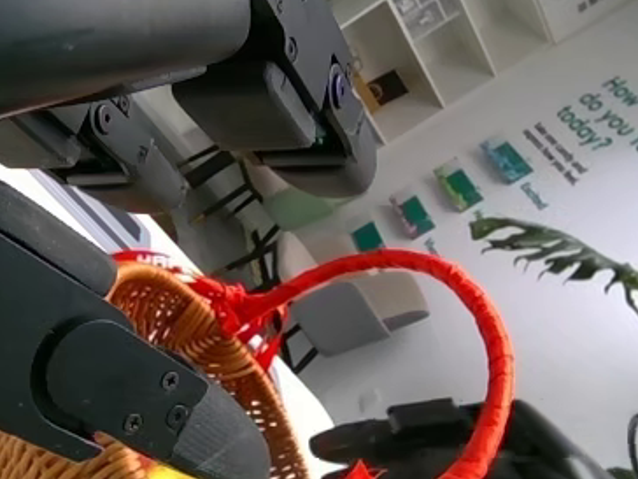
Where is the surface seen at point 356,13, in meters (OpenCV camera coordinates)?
(0.189, -1.180, 3.648)

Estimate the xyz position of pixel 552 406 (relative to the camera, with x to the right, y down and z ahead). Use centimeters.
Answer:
(90.1, 64.8, 280.9)

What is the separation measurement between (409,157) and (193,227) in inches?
53.30

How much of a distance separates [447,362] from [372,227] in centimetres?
101.2

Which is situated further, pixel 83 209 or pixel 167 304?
pixel 83 209

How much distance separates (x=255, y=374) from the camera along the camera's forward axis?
40.6cm

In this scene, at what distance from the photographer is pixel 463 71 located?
165.10 inches

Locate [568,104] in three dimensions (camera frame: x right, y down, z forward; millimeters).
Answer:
(1268, -694, 3698)

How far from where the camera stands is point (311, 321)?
3.020 metres

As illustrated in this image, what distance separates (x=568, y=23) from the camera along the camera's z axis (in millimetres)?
3963

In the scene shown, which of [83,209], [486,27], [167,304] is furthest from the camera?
[486,27]

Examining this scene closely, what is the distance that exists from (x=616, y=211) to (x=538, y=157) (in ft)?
1.776

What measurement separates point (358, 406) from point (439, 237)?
37.73 inches

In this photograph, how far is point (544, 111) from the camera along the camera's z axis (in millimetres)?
3753

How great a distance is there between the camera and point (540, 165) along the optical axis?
11.681 feet

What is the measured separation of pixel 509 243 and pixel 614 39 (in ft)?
7.144

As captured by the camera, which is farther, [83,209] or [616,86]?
[616,86]

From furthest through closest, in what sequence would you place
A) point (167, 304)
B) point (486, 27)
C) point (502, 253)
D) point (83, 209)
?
point (486, 27), point (502, 253), point (83, 209), point (167, 304)

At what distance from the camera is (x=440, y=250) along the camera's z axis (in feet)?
11.695

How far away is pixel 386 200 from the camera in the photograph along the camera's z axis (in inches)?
156.73

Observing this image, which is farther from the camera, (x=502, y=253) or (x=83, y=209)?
(x=502, y=253)

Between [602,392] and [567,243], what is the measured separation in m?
0.955

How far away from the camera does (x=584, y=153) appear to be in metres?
3.462
